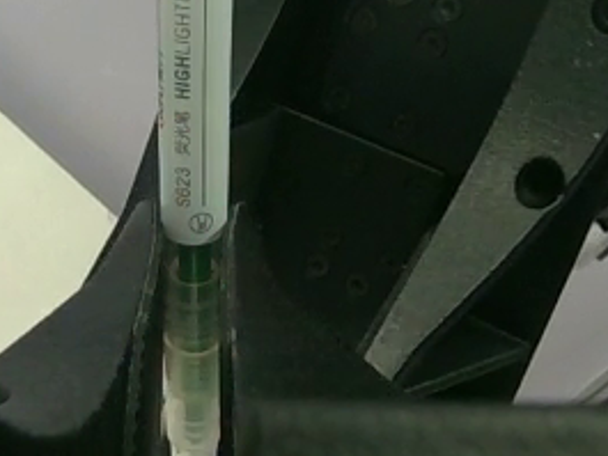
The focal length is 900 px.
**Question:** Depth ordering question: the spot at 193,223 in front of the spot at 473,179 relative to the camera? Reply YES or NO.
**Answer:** YES

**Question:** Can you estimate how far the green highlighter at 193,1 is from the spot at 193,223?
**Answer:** about 3.5 centimetres

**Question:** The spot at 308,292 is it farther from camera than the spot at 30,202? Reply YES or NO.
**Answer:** NO

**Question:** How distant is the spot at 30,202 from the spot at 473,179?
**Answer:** about 61.6 centimetres

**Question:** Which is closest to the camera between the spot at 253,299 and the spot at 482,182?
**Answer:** the spot at 253,299

